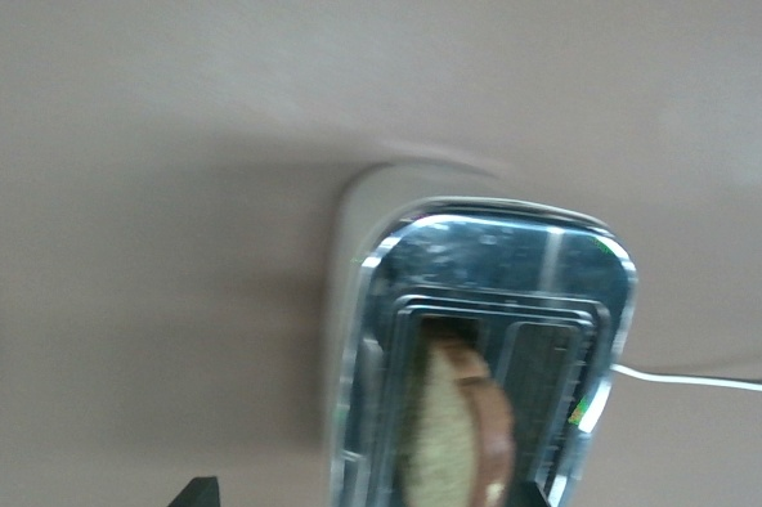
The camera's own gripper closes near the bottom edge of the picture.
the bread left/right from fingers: Right: 3.7 centimeters
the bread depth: 23.8 centimeters
